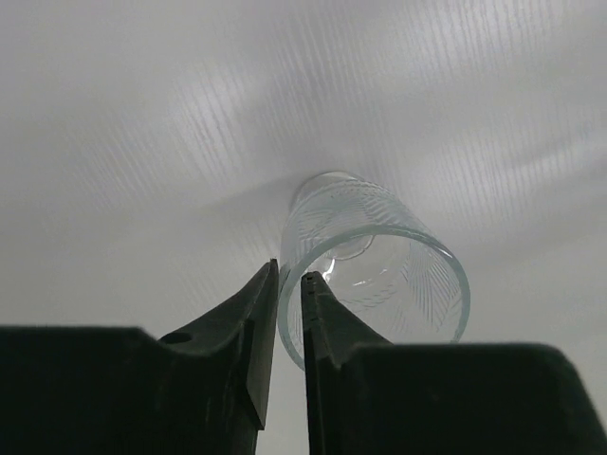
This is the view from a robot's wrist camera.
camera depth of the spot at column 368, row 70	0.204 metres.
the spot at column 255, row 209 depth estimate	0.229 metres.
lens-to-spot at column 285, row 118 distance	0.211 metres.
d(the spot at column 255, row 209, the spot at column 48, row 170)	0.121 metres.
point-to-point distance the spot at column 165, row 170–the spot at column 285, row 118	0.076 metres.
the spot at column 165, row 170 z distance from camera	0.217 metres.
